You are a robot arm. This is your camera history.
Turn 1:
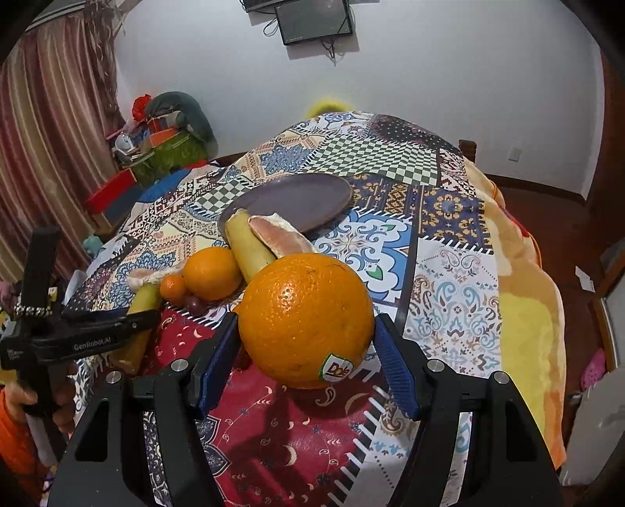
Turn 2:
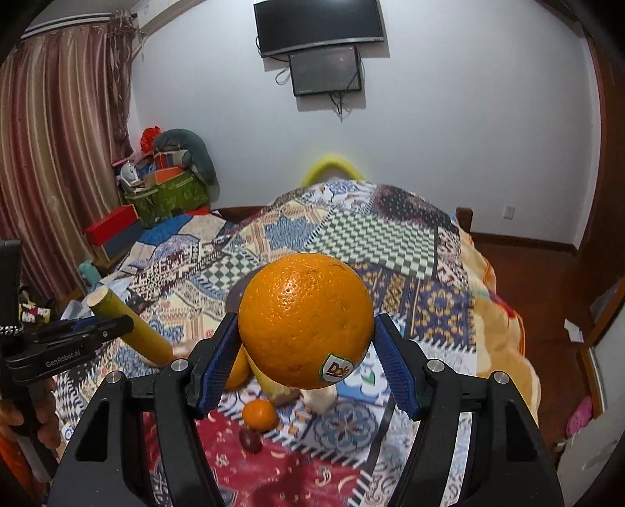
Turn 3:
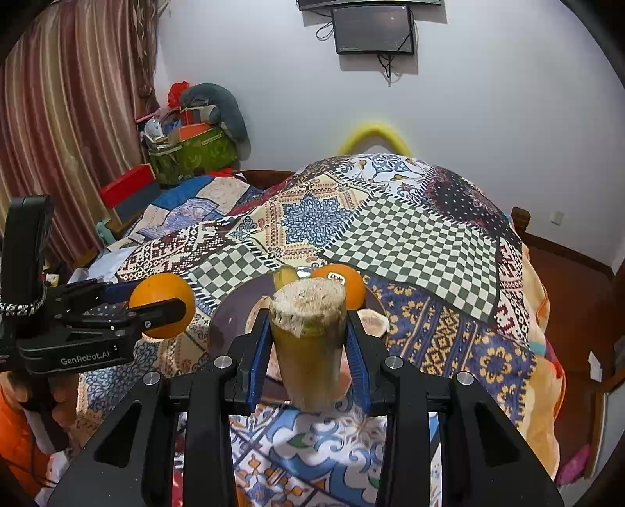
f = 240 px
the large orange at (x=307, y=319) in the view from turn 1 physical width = 6.0 cm
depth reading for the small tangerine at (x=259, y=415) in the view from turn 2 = 18.6 cm
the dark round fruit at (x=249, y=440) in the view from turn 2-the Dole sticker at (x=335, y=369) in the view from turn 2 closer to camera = The Dole sticker
